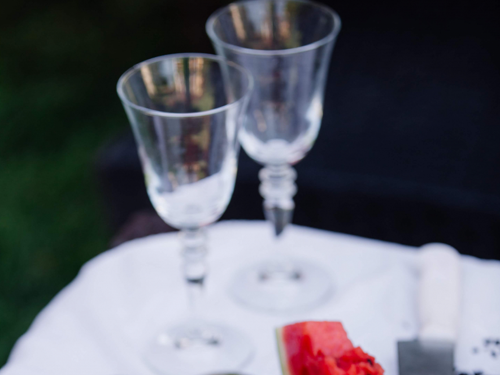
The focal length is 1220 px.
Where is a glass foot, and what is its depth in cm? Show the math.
Pixel: (198, 350)
Opposite edges: (143, 354), (252, 345)
Size in the image = √((252 - 143)² + (354 - 345)²) = 109 px
True size ≈ 6.6 cm
Distance from the camera = focal length · true size / size in the image = 1220 · 6.6 / 109 = 73.9 cm
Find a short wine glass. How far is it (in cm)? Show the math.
Pixel: (191, 186)
Opposite edges: (183, 54), (198, 374)
Size in the image = √((198 - 183)² + (374 - 54)²) = 320 px
True size ≈ 18.4 cm
Distance from the camera = focal length · true size / size in the image = 1220 · 18.4 / 320 = 70.2 cm
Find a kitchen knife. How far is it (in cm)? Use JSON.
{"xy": [431, 366], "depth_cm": 65.5}
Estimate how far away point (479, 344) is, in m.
0.70
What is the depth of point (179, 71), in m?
0.70
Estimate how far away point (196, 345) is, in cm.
73.6
